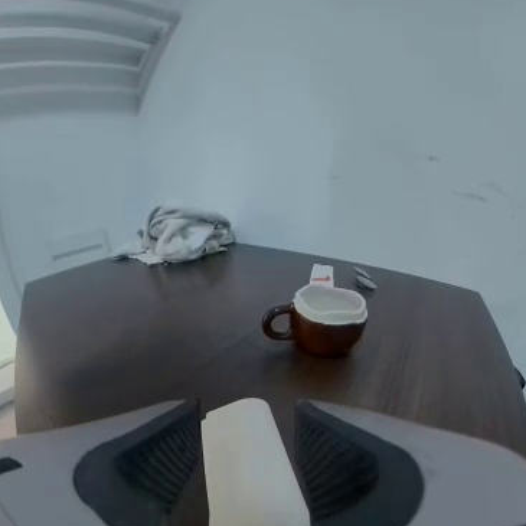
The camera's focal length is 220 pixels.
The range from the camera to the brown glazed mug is 0.256 m.
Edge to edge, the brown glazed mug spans 0.124 m.
